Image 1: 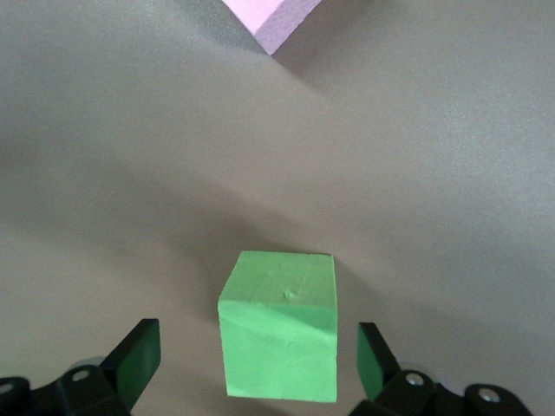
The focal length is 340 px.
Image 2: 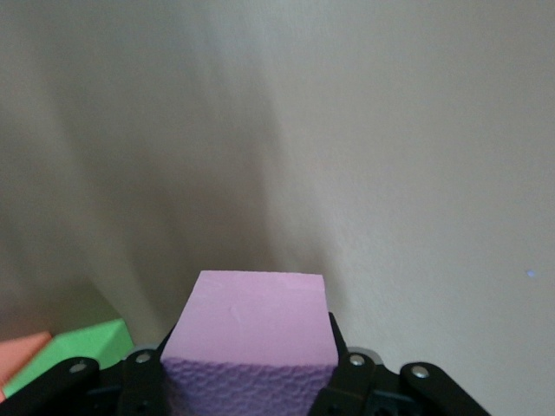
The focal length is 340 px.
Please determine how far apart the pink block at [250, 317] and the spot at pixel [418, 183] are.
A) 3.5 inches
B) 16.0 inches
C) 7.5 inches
C
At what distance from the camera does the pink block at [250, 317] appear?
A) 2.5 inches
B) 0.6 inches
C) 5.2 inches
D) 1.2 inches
C
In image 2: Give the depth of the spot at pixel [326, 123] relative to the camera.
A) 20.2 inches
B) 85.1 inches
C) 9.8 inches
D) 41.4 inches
C
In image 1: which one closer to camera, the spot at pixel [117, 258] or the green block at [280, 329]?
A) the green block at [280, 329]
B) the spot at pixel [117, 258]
A
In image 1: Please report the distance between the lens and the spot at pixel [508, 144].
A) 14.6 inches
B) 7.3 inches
B
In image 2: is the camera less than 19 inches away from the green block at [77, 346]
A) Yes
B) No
A
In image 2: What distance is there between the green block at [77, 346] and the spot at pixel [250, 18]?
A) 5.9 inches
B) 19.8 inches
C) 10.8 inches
C
